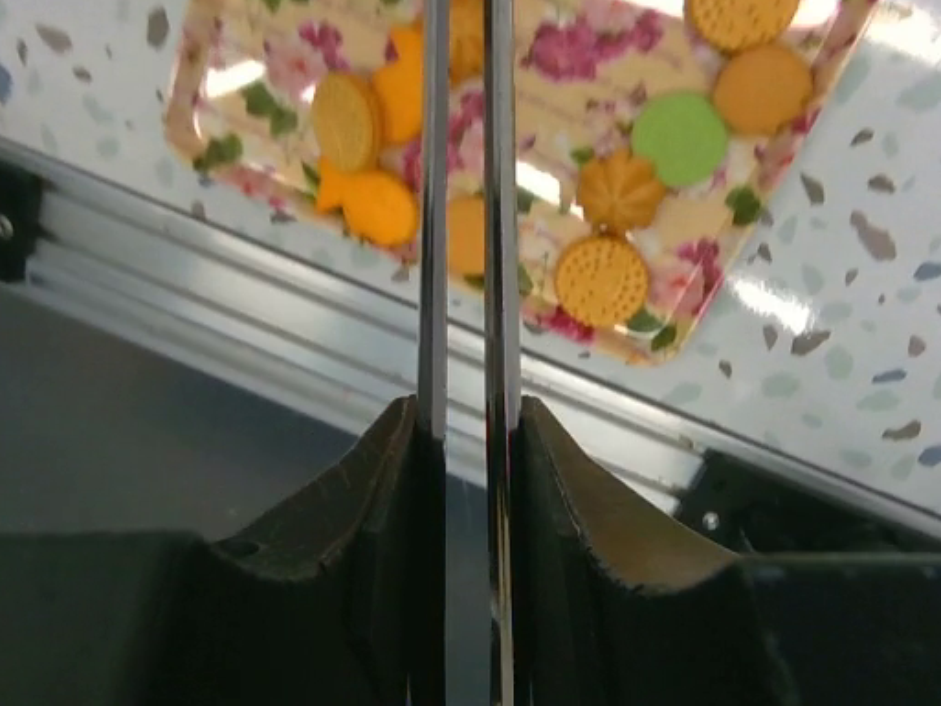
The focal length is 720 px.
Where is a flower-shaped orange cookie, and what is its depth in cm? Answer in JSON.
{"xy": [620, 193], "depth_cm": 34.3}
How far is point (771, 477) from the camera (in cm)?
39.7
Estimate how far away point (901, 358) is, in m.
0.370
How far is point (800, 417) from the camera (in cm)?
39.0
